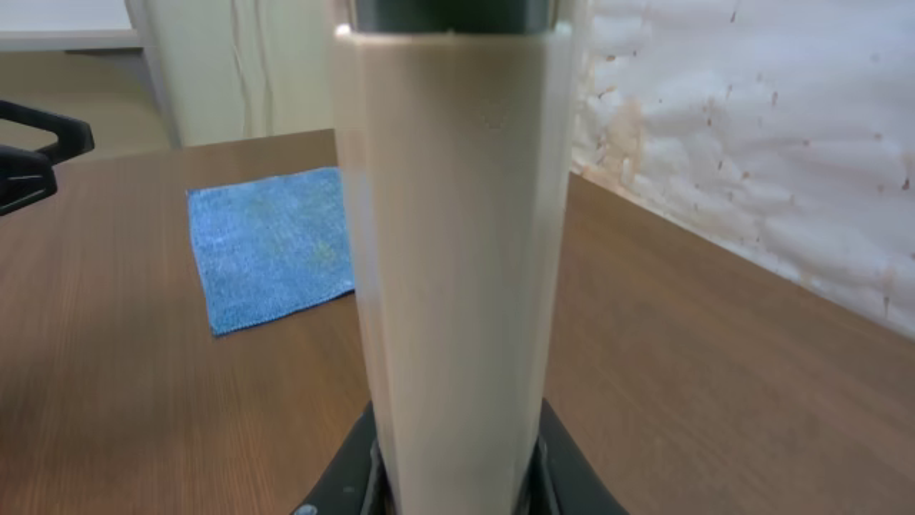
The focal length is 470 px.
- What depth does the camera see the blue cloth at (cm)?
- Somewhere near 47.0 cm.
